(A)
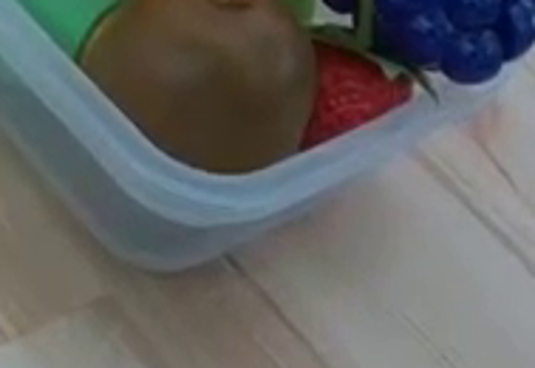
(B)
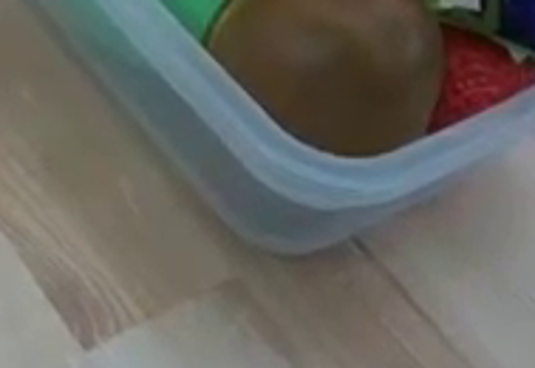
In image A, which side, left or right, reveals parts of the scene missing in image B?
Right
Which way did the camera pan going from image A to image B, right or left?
Left
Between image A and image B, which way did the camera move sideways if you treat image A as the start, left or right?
Left
